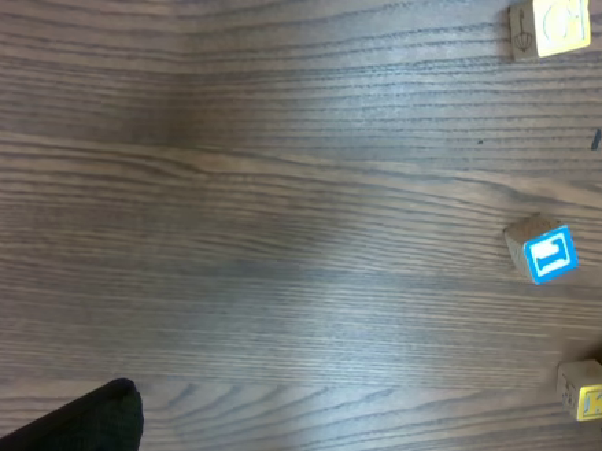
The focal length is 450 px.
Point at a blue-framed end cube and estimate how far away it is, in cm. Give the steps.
Position in the image: (549, 248)
Opposite edges: (529, 263), (573, 246)
Apparent size = sqrt((573 - 529)^2 + (263 - 246)^2) = 47 px
True size ≈ 3.0 cm
Distance from the camera = focal length * true size / apparent size = 450 * 3.0 / 47 = 28.7 cm
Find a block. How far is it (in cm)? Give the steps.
Position in the image: (549, 22)
Opposite edges: (510, 31), (589, 24)
Apparent size = sqrt((589 - 510)^2 + (31 - 24)^2) = 79 px
True size ≈ 4.1 cm
Distance from the camera = focal length * true size / apparent size = 450 * 4.1 / 79 = 23.4 cm
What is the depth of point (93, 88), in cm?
24.4
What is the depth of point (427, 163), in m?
0.279
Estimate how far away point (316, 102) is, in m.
0.260
